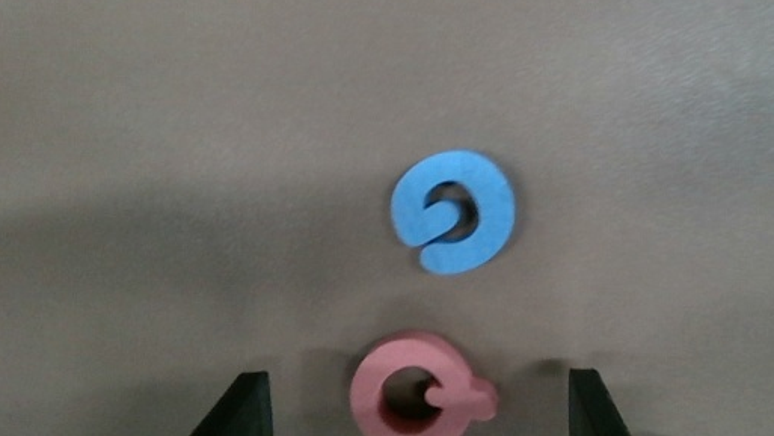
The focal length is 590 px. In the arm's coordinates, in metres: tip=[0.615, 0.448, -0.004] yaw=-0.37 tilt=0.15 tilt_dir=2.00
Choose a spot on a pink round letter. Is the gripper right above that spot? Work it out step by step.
Pink round letter: pixel (399, 418)
Spot straight below the gripper: (419, 386)
Gap right in the picture ~ -0.006 m
Gap up in the picture ~ -0.010 m
Picture right, in the arm's axes = (cos(yaw), sin(yaw)) = (cos(-0.37), sin(-0.37)) = (0.932, -0.362)
Picture up, in the arm's axes = (-sin(yaw), cos(yaw)) = (0.362, 0.932)
Move = gap right * picture right + gap up * picture up = -0.006 * (0.932, -0.362) + (-0.010) * (0.362, 0.932) = (-0.009, -0.007) m
New position = tip + move = (0.615, 0.448) + (-0.009, -0.007) = (0.606, 0.441) m
Length of the move = sqrt((-0.009)**2 + (-0.007)**2) = 0.011 m
Lined up (within 0.02 m)? 0.011 < 0.02, so yes
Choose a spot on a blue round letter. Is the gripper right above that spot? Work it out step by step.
Blue round letter: pixel (451, 211)
Spot straight below the gripper: (419, 386)
Gap right in the picture ~ 0.011 m
Gap up in the picture ~ 0.049 m
Picture right, in the arm's axes = (cos(yaw), sin(yaw)) = (cos(-0.37), sin(-0.37)) = (0.932, -0.362)
Picture up, in the arm's axes = (-sin(yaw), cos(yaw)) = (0.362, 0.932)
Move = gap right * picture right + gap up * picture up = 0.011 * (0.932, -0.362) + 0.049 * (0.362, 0.932) = (0.028, 0.042) m
New position = tip + move = (0.615, 0.448) + (0.028, 0.042) = (0.643, 0.490) m
Length of the move = sqrt(0.028**2 + 0.042**2) = 0.050 m
Lined up (within 0.02 m)? 0.050 >= 0.02, so no
